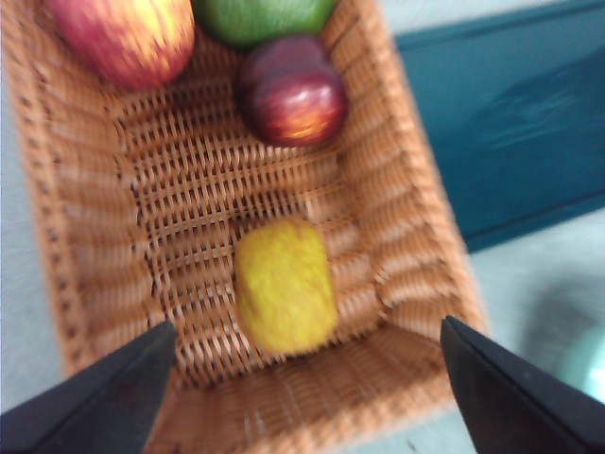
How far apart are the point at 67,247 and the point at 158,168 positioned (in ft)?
0.261

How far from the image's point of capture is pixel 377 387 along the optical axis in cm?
21.4

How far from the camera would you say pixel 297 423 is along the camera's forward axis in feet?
0.650

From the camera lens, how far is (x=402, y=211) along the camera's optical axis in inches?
9.50

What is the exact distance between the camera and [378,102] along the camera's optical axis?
0.801ft

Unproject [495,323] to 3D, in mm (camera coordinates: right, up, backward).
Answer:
(124, -64, -287)

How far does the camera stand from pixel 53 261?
195 millimetres

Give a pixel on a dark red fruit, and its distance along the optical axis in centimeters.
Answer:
(291,90), 22.6 centimeters

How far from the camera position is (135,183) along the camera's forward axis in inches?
10.07

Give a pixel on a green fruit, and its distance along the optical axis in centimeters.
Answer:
(260,14), 24.2 centimeters

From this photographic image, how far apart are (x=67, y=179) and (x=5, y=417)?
0.521 ft

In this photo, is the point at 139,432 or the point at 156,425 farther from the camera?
the point at 156,425

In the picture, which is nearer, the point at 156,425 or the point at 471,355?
the point at 471,355

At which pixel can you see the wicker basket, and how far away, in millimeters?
(378, 236), 260 millimeters

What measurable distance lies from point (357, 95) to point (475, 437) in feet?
0.660

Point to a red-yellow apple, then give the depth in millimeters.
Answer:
(123, 33), 213 millimeters

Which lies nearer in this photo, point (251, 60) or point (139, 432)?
point (139, 432)

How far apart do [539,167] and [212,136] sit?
0.230m

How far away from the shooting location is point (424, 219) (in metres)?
0.230

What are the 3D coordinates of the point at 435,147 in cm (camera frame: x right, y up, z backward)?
(8.8, 5.6, -30.1)

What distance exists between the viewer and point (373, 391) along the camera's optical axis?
21.1 centimetres

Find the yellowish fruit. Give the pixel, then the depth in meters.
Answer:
(284,284), 0.210 meters
